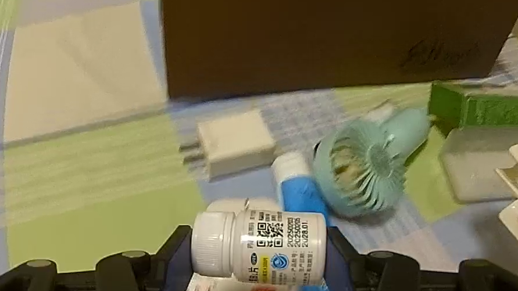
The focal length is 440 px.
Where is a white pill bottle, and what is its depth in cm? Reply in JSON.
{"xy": [268, 247], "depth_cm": 14.0}
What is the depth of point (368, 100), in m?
0.389
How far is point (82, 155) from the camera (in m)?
0.319
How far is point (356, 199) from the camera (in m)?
0.278
